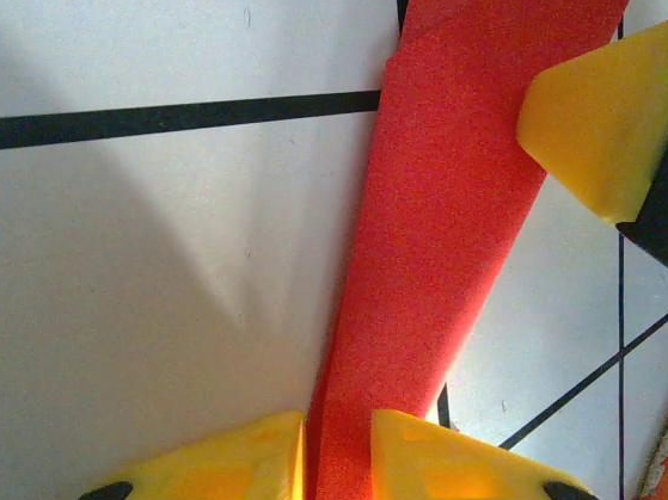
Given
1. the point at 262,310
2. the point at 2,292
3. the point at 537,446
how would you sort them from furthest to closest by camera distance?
the point at 537,446 > the point at 262,310 > the point at 2,292

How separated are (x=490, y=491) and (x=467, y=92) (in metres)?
0.08

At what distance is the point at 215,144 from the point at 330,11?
0.113 feet

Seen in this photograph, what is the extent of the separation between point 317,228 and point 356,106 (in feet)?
0.08

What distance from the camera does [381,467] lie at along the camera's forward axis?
7.4 centimetres

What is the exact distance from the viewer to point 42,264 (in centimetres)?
6.4

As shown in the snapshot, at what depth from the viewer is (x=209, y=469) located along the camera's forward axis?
7.0 cm

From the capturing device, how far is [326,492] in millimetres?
94

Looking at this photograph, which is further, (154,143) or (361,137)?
(361,137)

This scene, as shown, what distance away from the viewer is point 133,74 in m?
0.07

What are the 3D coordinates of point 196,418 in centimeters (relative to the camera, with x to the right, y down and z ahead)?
(-2.3, 2.9, 8.0)

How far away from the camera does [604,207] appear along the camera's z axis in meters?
0.08

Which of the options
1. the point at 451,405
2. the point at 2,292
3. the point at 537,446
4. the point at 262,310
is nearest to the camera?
the point at 2,292

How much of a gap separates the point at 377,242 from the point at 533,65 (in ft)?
0.18

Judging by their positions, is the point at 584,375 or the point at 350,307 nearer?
the point at 350,307

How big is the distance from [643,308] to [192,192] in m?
0.19

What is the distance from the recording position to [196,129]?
75mm

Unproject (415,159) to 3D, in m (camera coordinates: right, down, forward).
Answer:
(0.017, -0.019, 0.097)

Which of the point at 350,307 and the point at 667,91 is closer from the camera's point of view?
the point at 667,91

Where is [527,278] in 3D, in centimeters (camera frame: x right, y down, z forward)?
(5.6, 0.8, 13.6)

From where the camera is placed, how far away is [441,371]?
106 millimetres

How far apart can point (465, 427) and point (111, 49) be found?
0.12 meters

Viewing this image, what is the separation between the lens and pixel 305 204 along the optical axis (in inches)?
3.49
